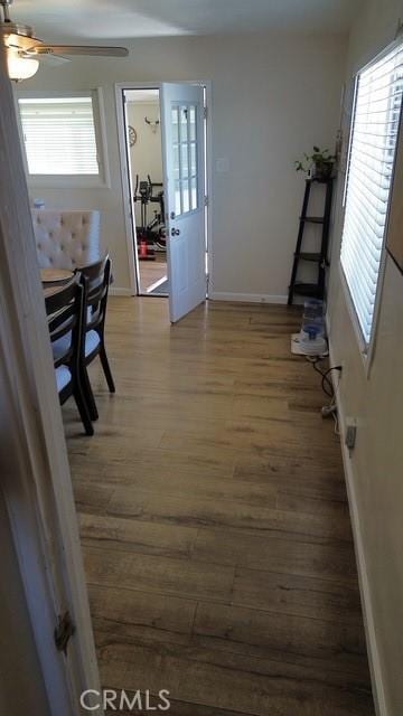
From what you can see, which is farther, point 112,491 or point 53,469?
point 112,491

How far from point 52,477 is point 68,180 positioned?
487 centimetres

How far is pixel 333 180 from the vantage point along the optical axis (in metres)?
4.37

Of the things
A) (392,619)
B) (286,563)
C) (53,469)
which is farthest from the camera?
(286,563)

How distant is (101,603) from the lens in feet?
5.86

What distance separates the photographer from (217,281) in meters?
5.11

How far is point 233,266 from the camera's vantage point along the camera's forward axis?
5.01 m

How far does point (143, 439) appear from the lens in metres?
2.78

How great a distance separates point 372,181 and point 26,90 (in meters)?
3.88

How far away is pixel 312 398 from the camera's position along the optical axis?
3195 millimetres

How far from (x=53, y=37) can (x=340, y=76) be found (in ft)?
8.20

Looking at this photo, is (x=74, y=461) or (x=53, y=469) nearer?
(x=53, y=469)

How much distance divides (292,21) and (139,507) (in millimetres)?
3659

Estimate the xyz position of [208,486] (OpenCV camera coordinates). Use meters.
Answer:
(0.04, 0.63, 2.39)

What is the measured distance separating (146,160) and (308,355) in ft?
16.8

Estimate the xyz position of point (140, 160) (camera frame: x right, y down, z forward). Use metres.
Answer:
(-0.95, -3.09, 7.58)

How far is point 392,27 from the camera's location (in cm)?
205

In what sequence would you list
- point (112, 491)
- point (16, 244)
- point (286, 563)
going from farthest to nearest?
point (112, 491) > point (286, 563) > point (16, 244)

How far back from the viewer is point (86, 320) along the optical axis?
2703 mm

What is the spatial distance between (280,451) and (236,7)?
2.89 m

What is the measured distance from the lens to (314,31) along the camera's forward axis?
3.98 m

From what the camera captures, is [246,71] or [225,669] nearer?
[225,669]

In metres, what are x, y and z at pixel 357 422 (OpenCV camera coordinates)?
(0.72, 0.30, 2.23)
